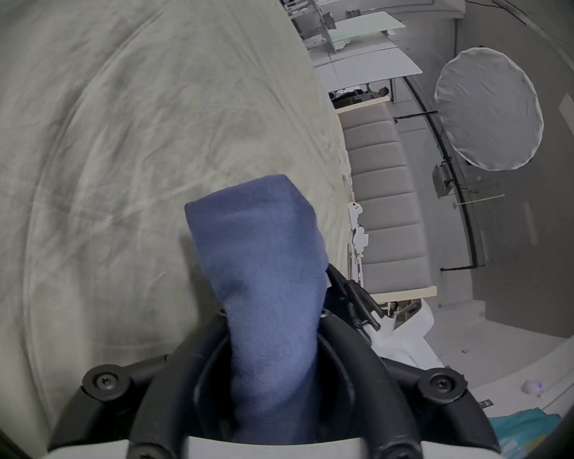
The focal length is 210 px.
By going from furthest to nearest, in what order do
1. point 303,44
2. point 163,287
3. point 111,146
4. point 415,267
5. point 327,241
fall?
point 415,267 > point 303,44 > point 327,241 > point 163,287 > point 111,146

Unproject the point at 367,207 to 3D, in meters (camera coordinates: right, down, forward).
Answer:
(0.417, -0.110, 1.023)

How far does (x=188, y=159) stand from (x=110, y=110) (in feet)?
0.170

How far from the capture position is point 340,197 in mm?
673

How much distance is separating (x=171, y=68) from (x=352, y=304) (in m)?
0.254

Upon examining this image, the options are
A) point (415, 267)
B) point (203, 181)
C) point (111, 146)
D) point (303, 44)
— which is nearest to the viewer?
point (111, 146)

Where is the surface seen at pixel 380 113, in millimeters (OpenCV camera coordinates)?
(592, -703, 1072)

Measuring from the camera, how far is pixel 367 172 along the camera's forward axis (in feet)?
3.448

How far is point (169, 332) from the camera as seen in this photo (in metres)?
0.080

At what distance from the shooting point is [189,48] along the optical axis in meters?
0.098

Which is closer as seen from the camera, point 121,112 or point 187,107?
point 121,112

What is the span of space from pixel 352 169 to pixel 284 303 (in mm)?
1137

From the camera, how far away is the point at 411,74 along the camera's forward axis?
1.924 m

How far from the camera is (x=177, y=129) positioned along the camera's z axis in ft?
0.312

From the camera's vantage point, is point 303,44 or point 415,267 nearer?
point 303,44

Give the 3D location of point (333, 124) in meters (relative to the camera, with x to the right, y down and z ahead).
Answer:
(0.220, -0.476, 0.862)

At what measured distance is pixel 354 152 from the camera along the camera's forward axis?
110.1cm

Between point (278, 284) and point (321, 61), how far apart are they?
13.402 ft

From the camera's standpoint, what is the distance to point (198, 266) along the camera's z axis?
0.104m

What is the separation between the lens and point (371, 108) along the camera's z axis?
1103mm

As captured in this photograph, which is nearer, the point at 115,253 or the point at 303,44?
the point at 115,253

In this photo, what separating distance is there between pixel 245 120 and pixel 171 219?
12.0 cm
